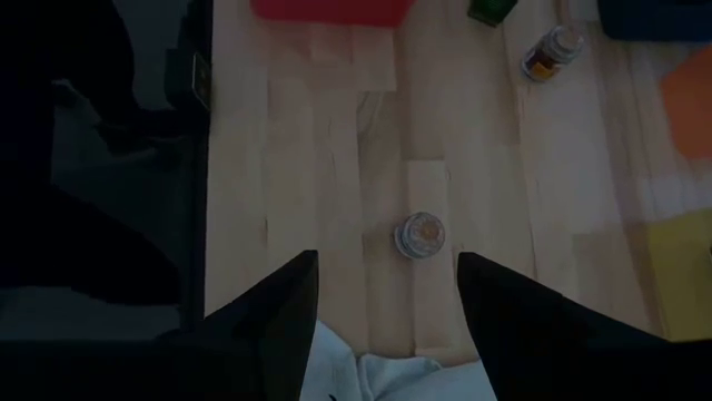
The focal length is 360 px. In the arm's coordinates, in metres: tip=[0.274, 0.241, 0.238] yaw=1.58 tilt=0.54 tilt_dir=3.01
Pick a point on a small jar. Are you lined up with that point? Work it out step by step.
Small jar: pixel (554, 51)
Spot straight below the gripper: (347, 265)
Error right in the image ≈ 0.213 m
Error up in the image ≈ 0.222 m
Image right, in the arm's axes = (cos(yaw), sin(yaw)) = (cos(1.58), sin(1.58)) = (-0.009, 1.000)
Image up, in the arm's axes = (-sin(yaw), cos(yaw)) = (-1.000, -0.009)
Move = error right · image right + error up · image up = 0.213 · (-0.009, 1.000) + 0.222 · (-1.000, -0.009) = (-0.224, 0.211) m
New position = tip + move = (0.274, 0.241) + (-0.224, 0.211) = (0.050, 0.452) m
Length of the move = √((-0.224)² + 0.211²) = 0.308 m
Lined up (within 0.02 m)? 0.308 ≥ 0.02, so no
